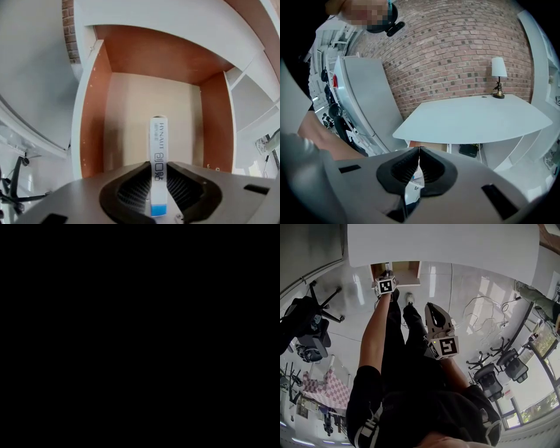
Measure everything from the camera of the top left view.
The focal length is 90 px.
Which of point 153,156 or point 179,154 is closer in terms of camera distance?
point 153,156

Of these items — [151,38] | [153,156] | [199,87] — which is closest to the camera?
[153,156]

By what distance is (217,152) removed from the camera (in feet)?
0.48

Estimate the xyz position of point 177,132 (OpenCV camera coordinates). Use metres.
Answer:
(0.090, 0.049, 0.201)

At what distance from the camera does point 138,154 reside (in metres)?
0.19

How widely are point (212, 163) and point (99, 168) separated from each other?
0.26 m

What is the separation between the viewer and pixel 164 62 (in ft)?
0.58

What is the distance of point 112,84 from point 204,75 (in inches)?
9.22

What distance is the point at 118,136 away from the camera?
196 mm

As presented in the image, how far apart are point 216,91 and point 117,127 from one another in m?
0.25

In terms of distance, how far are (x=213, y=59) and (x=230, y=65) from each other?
0.05 m

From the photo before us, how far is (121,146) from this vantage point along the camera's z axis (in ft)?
0.63

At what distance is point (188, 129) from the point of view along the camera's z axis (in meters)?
0.20

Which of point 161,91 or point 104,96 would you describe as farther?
point 161,91

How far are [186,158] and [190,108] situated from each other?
5.24 inches

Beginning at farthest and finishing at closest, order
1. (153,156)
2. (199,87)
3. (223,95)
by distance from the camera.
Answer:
1. (199,87)
2. (223,95)
3. (153,156)

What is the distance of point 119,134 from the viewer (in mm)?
197

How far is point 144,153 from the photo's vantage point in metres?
0.19

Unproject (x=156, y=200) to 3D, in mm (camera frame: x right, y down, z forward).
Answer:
(16, 117, 85)

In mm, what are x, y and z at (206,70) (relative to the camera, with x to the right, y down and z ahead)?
(154, -104, 167)

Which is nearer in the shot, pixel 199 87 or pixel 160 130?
pixel 160 130

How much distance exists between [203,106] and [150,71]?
170 millimetres

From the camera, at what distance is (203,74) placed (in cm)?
18.2
